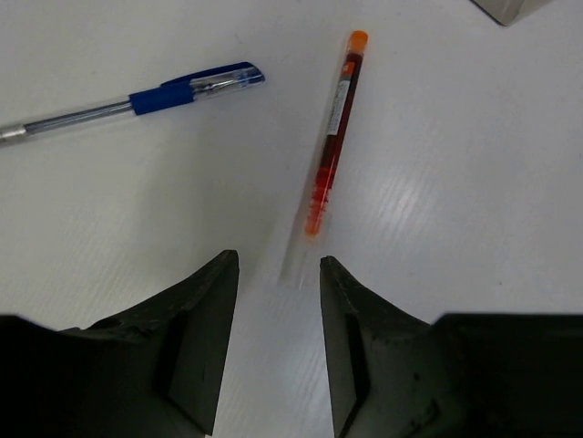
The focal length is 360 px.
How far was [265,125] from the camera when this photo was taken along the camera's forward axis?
188 mm

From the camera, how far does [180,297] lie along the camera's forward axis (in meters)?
0.095

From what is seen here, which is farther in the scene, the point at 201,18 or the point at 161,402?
the point at 201,18

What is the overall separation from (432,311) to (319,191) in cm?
10.1

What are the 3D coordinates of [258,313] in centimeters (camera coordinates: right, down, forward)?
(-1.8, 4.9, 19.1)

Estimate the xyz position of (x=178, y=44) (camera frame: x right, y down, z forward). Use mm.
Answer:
(-56, -89, 177)

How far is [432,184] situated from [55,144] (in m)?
0.199

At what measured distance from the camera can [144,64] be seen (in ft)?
0.572

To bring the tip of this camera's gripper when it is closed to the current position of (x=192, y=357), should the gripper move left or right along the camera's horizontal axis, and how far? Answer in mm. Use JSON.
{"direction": "left", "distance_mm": 18}

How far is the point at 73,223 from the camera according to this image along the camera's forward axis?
171 mm

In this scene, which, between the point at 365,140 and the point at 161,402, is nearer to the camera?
the point at 161,402

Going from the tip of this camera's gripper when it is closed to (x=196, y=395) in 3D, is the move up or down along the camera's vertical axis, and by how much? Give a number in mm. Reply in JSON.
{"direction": "down", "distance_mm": 27}

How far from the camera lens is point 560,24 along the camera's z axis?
0.223 meters

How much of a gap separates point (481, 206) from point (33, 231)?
9.59 inches

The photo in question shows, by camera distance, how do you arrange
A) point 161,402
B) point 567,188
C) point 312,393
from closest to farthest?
point 161,402
point 312,393
point 567,188

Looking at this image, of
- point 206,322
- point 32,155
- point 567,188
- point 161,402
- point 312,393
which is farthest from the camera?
point 567,188

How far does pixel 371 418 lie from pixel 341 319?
0.077ft

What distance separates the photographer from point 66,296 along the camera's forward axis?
17.1cm

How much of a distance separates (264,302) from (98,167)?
10.7 centimetres

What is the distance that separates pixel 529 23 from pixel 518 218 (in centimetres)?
12.0

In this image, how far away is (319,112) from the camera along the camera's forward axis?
194 mm

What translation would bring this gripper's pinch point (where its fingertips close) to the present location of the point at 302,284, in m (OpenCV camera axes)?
(0.012, 0.017, 0.046)

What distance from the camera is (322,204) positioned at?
0.625ft

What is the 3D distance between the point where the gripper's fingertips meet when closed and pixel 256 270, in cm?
4.3

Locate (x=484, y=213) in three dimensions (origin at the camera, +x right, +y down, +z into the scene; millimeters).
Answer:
(118, -6, 218)

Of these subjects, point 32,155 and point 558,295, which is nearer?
point 32,155

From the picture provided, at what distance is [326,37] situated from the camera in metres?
0.193
